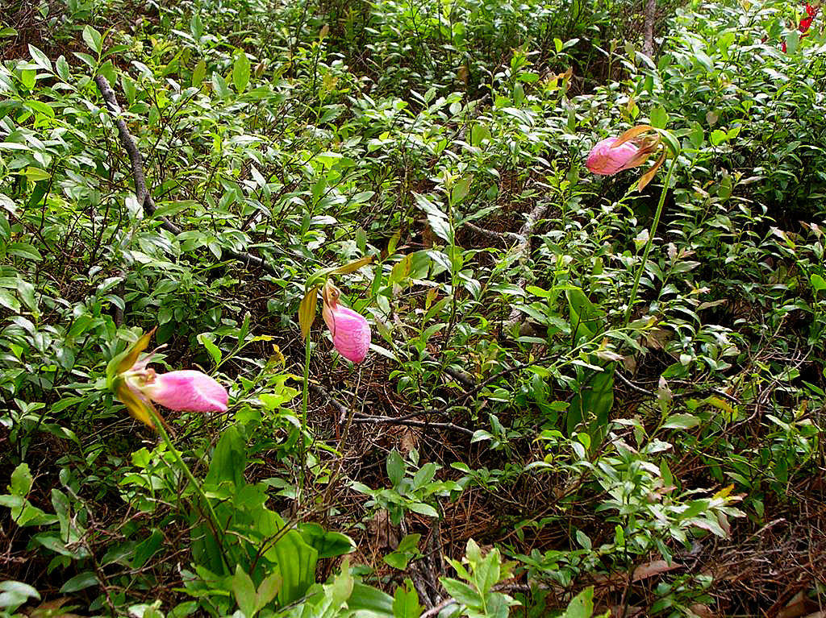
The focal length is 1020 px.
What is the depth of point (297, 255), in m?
1.15
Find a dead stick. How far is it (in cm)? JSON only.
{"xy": [141, 177], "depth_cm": 116.5}
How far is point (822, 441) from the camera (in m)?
1.04
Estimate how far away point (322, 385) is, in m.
1.07
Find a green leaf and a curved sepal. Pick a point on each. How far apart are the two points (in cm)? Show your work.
Green leaf: at (295, 566), depth ≈ 83.0 cm
Curved sepal: at (127, 358), depth ≈ 70.1 cm
Offset across the image ≈ 20.3 cm
Depth offset = 83.0 - 70.1 = 12.9 cm
Straight-line distance = √(offset across the image² + depth offset²) = √(20.3² + 12.9²) = 24.1 cm
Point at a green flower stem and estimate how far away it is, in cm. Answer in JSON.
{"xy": [648, 242], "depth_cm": 107.6}
